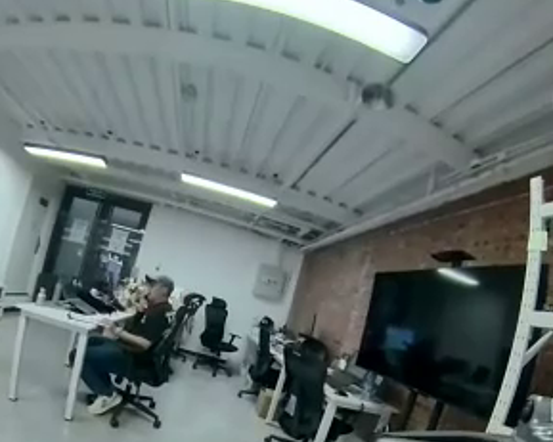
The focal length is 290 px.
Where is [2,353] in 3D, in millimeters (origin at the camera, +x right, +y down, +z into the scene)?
(-2806, 1189, 1910)

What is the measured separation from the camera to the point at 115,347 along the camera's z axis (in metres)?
1.82

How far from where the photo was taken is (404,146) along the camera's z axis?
2.76 meters

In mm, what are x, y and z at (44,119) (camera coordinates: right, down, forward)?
(-2927, -1583, 3192)

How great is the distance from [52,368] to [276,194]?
138.19 inches

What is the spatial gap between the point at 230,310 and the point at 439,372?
3.72 metres

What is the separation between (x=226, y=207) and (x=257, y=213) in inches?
21.73

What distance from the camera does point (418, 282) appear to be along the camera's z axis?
1.82 meters

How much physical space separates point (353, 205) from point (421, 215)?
1.37m

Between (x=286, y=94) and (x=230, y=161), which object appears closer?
(x=286, y=94)

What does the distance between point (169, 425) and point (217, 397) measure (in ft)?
3.88

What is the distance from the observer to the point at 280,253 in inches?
197.22

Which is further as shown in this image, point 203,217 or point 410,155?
point 203,217

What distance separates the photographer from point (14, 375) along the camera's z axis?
4.340ft

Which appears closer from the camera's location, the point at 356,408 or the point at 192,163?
the point at 356,408

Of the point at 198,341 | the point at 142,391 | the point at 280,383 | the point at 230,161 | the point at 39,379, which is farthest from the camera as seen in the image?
the point at 198,341

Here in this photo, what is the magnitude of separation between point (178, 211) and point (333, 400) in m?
3.97

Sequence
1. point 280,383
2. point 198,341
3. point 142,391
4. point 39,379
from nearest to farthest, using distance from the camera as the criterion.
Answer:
1. point 39,379
2. point 142,391
3. point 280,383
4. point 198,341

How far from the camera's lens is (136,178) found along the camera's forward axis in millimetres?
4355

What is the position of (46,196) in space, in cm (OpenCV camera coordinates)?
(-405.5, -71.8, 435.5)

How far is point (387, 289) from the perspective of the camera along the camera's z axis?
2042 millimetres

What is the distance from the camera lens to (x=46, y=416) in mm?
1282

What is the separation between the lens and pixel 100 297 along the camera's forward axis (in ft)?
8.78
